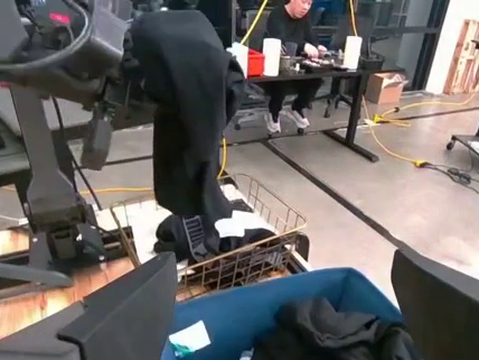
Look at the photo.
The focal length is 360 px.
> right or left: where does the black cloth seen at (335, 357) have to go to get to the black fabric seen at (194, 84)?
left
> Gripper should approach the black fabric seen at (194, 84). Up or down in the image?
up
> Up or down: which image direction moves the gripper away from the black cloth seen at (335, 357)?
up
